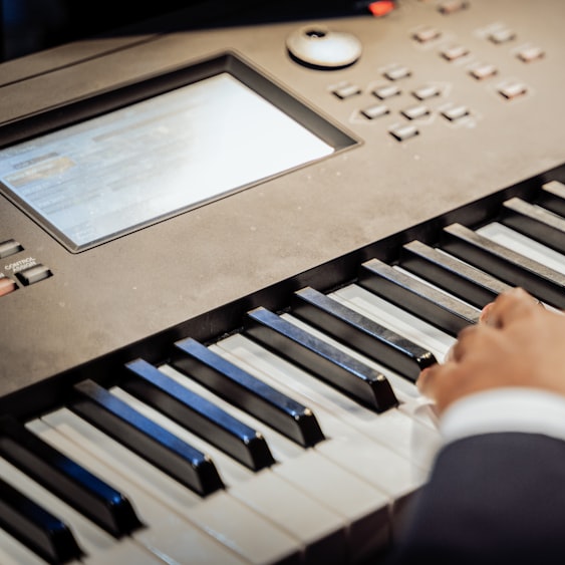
Identify whichever of the white shirt cuff at (540, 421) and pixel (468, 293) lies farther from the camera. Answer: pixel (468, 293)
what is distance of the black piano key at (321, 360) to the camera Answer: 90.4 centimetres
Tell which is farther away: pixel (68, 102) or pixel (3, 465). Answer: pixel (68, 102)
What's the camera depth reading for the keyboard key at (146, 438)? Answer: 85.4 centimetres
